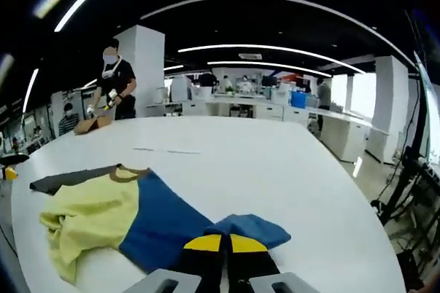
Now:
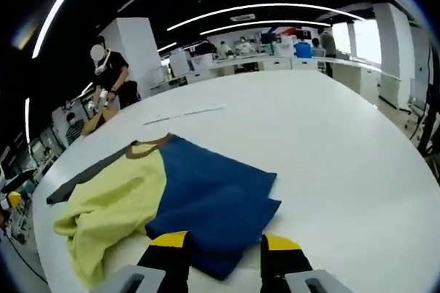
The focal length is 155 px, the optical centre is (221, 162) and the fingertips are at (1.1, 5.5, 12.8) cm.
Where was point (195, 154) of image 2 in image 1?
[164, 195]
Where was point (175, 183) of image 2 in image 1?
[144, 215]
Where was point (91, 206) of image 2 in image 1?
[75, 211]
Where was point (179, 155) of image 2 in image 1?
[152, 191]
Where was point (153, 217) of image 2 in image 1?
[123, 238]
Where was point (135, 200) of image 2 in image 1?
[111, 219]
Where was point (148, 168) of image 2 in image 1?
[126, 194]
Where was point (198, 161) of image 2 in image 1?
[165, 201]
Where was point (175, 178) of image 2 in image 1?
[144, 211]
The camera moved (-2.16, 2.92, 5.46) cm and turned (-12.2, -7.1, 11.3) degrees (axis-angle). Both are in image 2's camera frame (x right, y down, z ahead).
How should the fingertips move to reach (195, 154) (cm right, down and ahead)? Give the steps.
Same point in image 1: (164, 195)
Lens distortion: too large to triangulate
Estimated depth ≈ 24.3 cm
Right of the camera = (x − centre x) × depth / focal length = (195 − 221) × 24.3 / 155 = -4.1 cm
Down from the camera = (y − centre y) × depth / focal length = (154 − 162) × 24.3 / 155 = -1.3 cm
From the fingertips = (right, down, depth) − fingertips = (-4.1, -1.3, 24.3) − (1.1, 5.5, 12.8) = (-5.2, -6.8, 11.5) cm
Between the fingers? no
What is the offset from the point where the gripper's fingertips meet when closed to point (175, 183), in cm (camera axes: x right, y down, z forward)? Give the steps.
Same point in image 1: (144, 215)
Lens distortion: too large to triangulate
Estimated depth ≈ 20.1 cm
Right of the camera ≈ -6.2 cm
Down from the camera ≈ 2.8 cm
From the fingertips = (right, down, depth) − fingertips = (-6.2, 2.8, 20.1) − (1.1, 5.5, 12.8) = (-7.3, -2.7, 7.3) cm
Between the fingers? no
